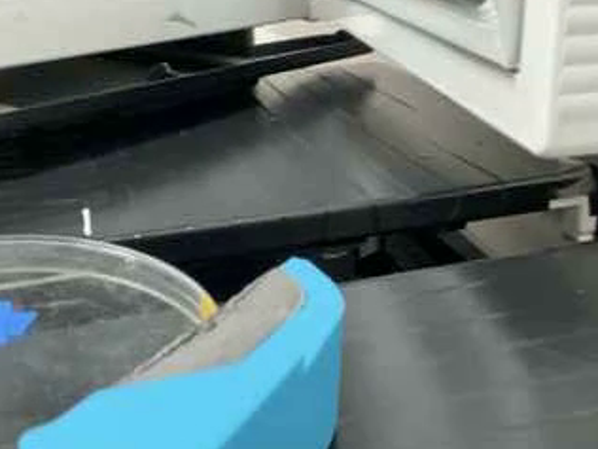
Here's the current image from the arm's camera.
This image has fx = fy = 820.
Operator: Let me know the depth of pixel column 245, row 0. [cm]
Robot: 47 centimeters.
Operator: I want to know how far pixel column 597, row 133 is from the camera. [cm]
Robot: 23 centimeters.
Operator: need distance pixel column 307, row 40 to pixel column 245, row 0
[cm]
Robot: 6 centimeters.
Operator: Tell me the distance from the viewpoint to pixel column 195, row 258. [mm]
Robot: 282 millimeters.
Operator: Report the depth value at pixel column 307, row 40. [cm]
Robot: 51 centimeters.
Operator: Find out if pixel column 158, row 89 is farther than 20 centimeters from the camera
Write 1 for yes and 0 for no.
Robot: 1
